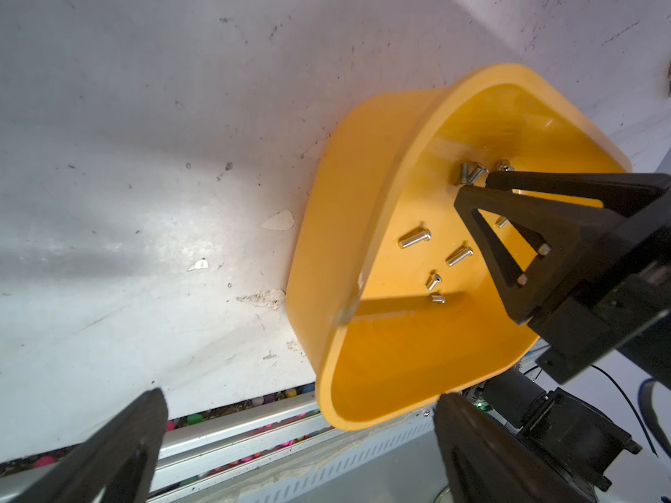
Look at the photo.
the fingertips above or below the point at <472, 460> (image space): above
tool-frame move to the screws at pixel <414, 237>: 8.0 centimeters right, 0.2 centimeters up, 12.3 centimeters forward
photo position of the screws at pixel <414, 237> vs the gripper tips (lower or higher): higher
